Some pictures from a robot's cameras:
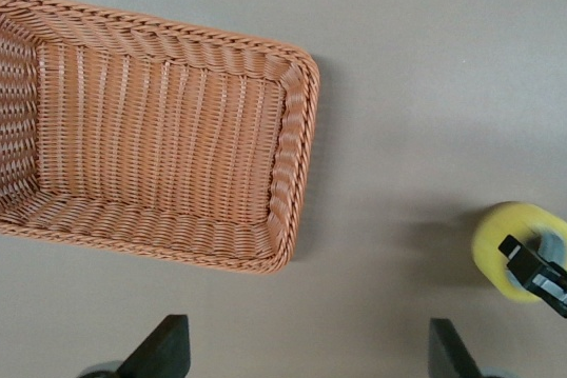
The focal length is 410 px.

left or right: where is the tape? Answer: right
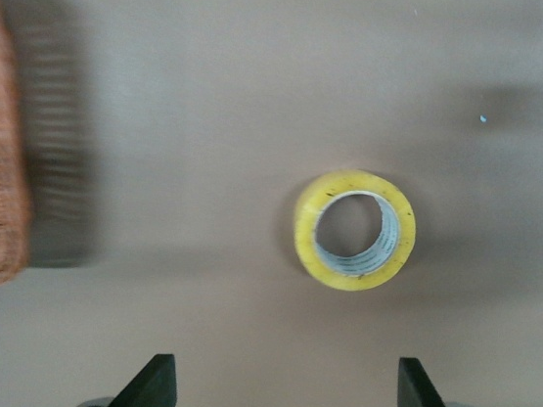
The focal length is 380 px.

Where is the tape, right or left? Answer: right
